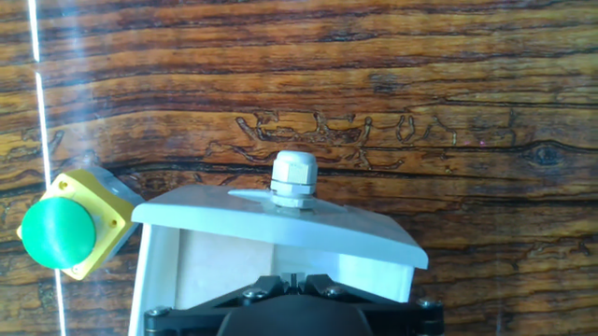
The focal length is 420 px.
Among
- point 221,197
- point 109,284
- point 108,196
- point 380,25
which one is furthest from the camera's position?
point 109,284

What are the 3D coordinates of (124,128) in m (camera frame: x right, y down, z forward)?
(-0.176, -0.036, 0.421)

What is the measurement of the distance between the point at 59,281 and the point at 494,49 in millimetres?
493

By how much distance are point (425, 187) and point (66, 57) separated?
0.375 m

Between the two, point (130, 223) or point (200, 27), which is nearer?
point (130, 223)

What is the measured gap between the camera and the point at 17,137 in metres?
0.423

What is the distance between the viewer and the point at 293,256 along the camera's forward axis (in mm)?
275

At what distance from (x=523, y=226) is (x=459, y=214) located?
0.213ft

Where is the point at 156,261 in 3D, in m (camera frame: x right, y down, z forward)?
(-0.085, 0.057, 0.248)

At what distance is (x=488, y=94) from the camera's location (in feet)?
1.350

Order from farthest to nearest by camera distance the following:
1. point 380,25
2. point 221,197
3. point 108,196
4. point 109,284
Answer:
point 109,284, point 380,25, point 108,196, point 221,197

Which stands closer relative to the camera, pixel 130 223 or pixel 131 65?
pixel 130 223

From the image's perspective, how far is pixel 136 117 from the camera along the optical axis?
16.52 inches

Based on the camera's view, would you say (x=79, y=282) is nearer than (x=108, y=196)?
No

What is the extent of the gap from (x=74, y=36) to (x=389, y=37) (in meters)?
0.306

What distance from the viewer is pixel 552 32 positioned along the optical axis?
1.329 feet

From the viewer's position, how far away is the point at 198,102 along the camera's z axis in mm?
417

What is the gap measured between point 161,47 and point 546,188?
0.402m

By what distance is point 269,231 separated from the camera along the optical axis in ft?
0.768

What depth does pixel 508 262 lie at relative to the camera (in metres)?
0.427

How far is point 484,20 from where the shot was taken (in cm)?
40.5

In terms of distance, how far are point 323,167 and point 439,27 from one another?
17.4 cm

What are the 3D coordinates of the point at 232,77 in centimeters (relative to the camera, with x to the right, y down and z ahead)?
(-6.8, -8.6, 41.4)
